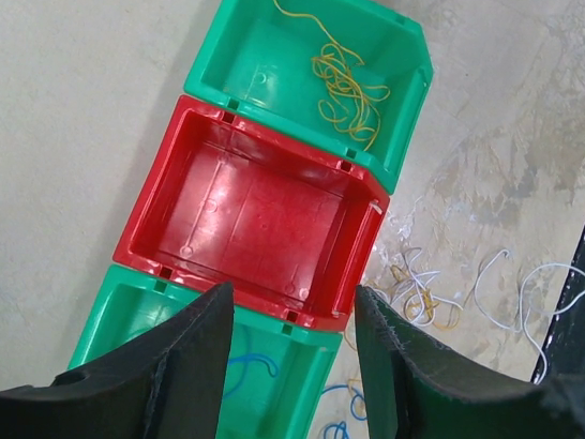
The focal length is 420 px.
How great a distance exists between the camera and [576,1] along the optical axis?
42.9 centimetres

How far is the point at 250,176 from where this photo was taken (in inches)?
14.33

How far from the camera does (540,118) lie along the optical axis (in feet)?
1.362

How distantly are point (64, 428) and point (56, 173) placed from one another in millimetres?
344

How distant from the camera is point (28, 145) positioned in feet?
1.125

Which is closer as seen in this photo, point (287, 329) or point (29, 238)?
point (287, 329)

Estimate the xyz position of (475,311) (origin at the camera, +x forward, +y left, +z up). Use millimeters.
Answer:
(394, -177, -89)

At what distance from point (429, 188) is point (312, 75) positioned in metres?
0.152

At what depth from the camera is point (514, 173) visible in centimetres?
40.8

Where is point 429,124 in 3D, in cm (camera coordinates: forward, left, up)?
(39.6, -13.2, 9.1)

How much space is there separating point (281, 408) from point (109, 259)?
187mm

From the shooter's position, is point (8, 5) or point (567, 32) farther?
point (567, 32)

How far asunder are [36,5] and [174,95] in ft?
0.417

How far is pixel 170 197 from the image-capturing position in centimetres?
33.9

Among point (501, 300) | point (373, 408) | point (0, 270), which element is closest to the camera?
point (373, 408)

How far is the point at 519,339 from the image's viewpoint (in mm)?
400

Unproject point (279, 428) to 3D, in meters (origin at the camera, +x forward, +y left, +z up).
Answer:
(0.332, 0.010, -0.167)

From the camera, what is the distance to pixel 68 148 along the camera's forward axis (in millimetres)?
347

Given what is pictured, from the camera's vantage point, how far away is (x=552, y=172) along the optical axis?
415 mm

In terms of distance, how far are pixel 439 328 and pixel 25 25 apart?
1.450ft

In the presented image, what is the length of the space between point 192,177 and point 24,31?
6.93 inches

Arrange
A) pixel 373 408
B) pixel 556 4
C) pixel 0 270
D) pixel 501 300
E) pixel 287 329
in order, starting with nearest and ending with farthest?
1. pixel 373 408
2. pixel 287 329
3. pixel 0 270
4. pixel 501 300
5. pixel 556 4

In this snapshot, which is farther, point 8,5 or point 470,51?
point 470,51
